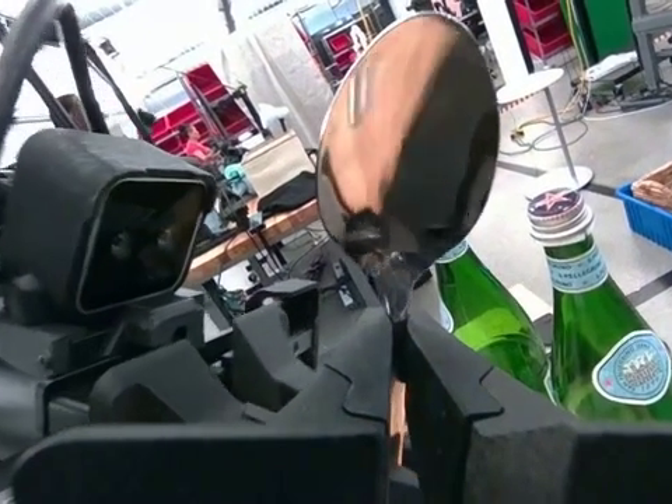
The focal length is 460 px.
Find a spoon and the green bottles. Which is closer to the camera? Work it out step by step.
Spoon: pixel (406, 140), depth ≈ 10.3 cm
Green bottles: pixel (602, 343), depth ≈ 25.7 cm
Compare the depths: 10.3 < 25.7
Closer: spoon
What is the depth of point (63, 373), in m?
0.14
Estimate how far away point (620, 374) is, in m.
0.26
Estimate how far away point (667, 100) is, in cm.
310.0
